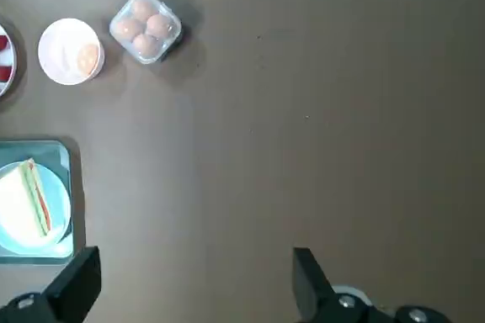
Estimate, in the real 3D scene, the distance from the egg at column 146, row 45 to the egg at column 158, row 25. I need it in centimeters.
4.0
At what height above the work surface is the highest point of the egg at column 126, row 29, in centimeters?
5.8
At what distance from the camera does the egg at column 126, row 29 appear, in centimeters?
55.7
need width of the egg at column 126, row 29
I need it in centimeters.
4.3
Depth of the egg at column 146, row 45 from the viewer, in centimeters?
56.0
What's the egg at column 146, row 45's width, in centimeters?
4.3
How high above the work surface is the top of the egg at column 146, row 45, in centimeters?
5.6
